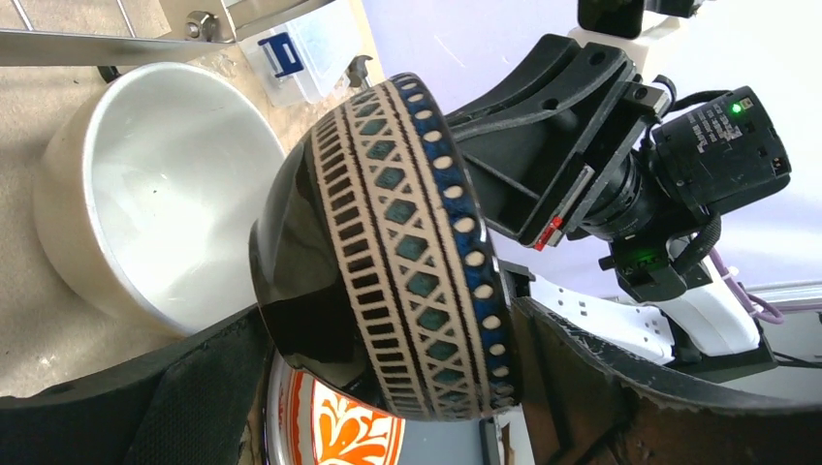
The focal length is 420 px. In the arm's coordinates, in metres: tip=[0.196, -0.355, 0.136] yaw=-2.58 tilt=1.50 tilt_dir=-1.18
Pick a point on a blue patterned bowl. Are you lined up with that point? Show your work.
Blue patterned bowl: pixel (407, 242)
Where the gripper would land if it went straight down: (127, 344)
Gap right in the picture ≈ -0.053 m (measured in the arm's xy plane; from this camera angle, the point appears right of the landing spot)
Gap up in the picture ≈ -0.009 m (measured in the arm's xy plane; from this camera angle, the point appears above the landing spot)
Picture right, in the arm's axes = (cos(yaw), sin(yaw)) = (cos(-2.58), sin(-2.58)) = (-0.846, -0.533)
Picture up, in the arm's axes = (-sin(yaw), cos(yaw)) = (0.533, -0.846)
Move = gap right * picture right + gap up * picture up = -0.053 * (-0.846, -0.533) + (-0.009) * (0.533, -0.846) = (0.040, 0.036) m
Goal = tip + move = (0.196, -0.355) + (0.040, 0.036) = (0.236, -0.319) m
Distance to move = sqrt(0.040^2 + 0.036^2) = 0.054 m
Lined up (within 0.02 m)? 0.054 >= 0.02, so no
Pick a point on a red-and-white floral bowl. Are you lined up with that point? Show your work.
Red-and-white floral bowl: pixel (339, 436)
Where the gripper would land if it went straight down: (127, 344)
Gap right in the picture ≈ 0.115 m
Gap up in the picture ≈ -0.027 m
Picture right, in the arm's axes = (cos(yaw), sin(yaw)) = (cos(-2.58), sin(-2.58)) = (-0.846, -0.533)
Picture up, in the arm's axes = (-sin(yaw), cos(yaw)) = (0.533, -0.846)
Move = gap right * picture right + gap up * picture up = 0.115 * (-0.846, -0.533) + (-0.027) * (0.533, -0.846) = (-0.112, -0.038) m
Goal = tip + move = (0.196, -0.355) + (-0.112, -0.038) = (0.084, -0.393) m
Distance to move = sqrt((-0.112)^2 + (-0.038)^2) = 0.118 m
Lined up (within 0.02 m)? 0.118 >= 0.02, so no
